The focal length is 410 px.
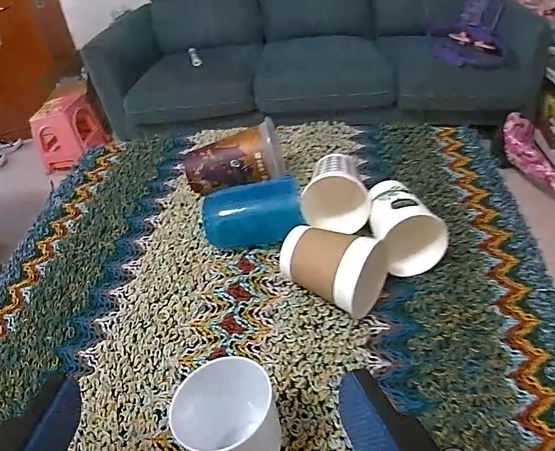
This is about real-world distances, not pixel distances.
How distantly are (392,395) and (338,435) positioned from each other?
5.5 centimetres

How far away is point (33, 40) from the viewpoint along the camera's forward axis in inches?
77.36

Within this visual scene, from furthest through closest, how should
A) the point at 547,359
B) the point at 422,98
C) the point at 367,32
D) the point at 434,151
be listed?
the point at 367,32
the point at 422,98
the point at 434,151
the point at 547,359

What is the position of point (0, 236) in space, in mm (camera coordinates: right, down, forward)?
(-1296, 26, 1632)

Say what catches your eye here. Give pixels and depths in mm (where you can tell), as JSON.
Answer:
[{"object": "brown printed canister", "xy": [234, 164], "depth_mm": 475}, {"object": "dark grey sofa", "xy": [312, 41], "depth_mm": 1883}, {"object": "blue textured cylinder", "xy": [251, 213], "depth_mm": 415}, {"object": "kraft-sleeved paper cup", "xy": [331, 266], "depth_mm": 336}, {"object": "plain white cup", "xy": [229, 420]}]

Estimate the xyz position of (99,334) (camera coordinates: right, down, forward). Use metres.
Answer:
(-0.174, 0.107, 0.368)

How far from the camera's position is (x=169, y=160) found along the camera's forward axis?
1.973 ft

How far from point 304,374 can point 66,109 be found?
1.933m

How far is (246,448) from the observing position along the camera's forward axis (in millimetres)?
210

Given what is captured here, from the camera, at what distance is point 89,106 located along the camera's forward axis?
1957 millimetres

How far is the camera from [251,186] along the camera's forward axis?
0.427 meters

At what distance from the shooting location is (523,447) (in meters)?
0.247

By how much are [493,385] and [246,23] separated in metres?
2.033

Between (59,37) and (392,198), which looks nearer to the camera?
(392,198)

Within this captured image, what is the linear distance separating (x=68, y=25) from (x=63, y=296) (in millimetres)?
2492

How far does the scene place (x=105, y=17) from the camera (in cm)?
217.0

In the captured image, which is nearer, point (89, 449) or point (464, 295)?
point (89, 449)

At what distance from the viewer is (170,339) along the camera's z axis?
35.8 centimetres
